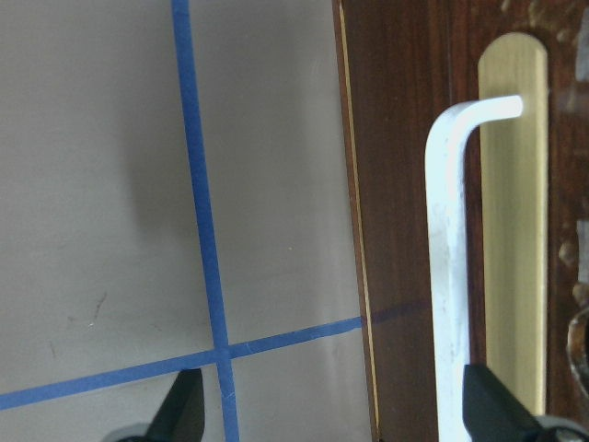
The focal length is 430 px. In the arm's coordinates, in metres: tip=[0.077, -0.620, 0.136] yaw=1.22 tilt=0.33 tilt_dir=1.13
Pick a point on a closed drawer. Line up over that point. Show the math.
Closed drawer: pixel (404, 230)
Where the gripper would land: (250, 279)
Gap right in the picture ≈ 0.075 m
Gap up in the picture ≈ 0.040 m
Picture right, in the arm's axes = (cos(yaw), sin(yaw)) = (cos(1.22), sin(1.22)) = (0.344, 0.939)
Picture up, in the arm's axes = (-sin(yaw), cos(yaw)) = (-0.939, 0.344)
Move = gap right × picture right + gap up × picture up = 0.075 × (0.344, 0.939) + 0.040 × (-0.939, 0.344) = (-0.012, 0.084) m
Goal = tip + move = (0.077, -0.620) + (-0.012, 0.084) = (0.065, -0.536) m
Distance to move = √((-0.012)² + 0.084²) = 0.085 m
Lined up already (within 0.02 m)? 0.085 ≥ 0.02, so no
